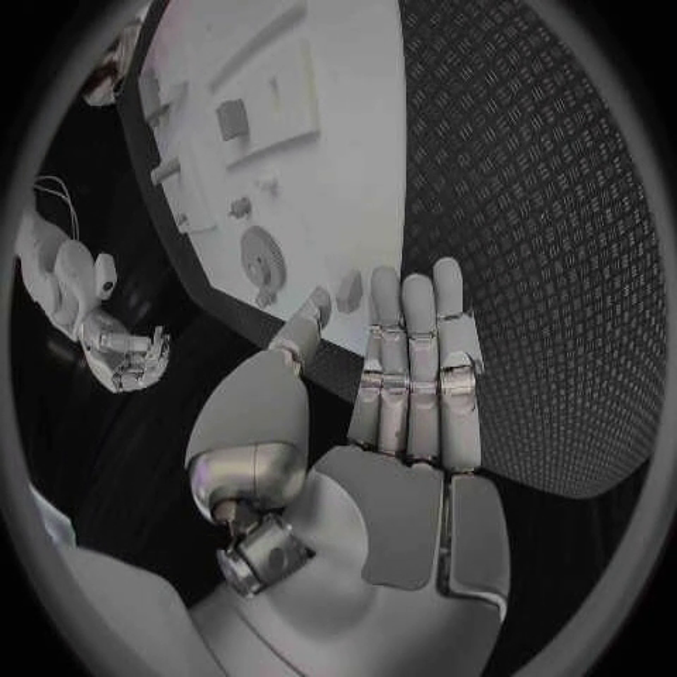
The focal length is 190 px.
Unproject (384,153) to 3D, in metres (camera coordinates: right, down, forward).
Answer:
(0.023, -0.083, 0.086)

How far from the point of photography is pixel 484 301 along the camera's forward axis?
10.6 centimetres

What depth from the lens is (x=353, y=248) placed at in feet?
0.447

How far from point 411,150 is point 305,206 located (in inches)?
3.27

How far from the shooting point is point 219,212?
182mm

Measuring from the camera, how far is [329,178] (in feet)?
0.362

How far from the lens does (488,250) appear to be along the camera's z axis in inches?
3.46

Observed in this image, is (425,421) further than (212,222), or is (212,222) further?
(212,222)

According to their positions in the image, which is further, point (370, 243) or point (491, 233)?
point (370, 243)

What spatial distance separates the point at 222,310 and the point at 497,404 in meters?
0.500

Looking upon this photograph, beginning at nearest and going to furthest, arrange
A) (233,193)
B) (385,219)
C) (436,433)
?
1. (436,433)
2. (385,219)
3. (233,193)

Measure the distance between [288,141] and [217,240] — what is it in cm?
18.0

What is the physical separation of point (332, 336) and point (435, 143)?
17.2cm

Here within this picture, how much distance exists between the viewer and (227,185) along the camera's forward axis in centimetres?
15.1

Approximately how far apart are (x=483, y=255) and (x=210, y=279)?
0.416 metres

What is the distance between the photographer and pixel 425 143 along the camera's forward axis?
0.245 feet

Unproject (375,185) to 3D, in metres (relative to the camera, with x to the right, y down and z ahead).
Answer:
(0.020, -0.074, 0.100)

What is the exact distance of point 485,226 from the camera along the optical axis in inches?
3.23

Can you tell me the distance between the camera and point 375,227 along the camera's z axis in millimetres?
118

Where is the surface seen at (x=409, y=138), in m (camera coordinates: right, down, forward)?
(0.036, -0.086, 0.077)

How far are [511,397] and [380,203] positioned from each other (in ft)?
0.549

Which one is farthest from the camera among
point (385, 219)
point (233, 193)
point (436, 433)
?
point (233, 193)

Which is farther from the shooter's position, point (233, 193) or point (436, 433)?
point (233, 193)
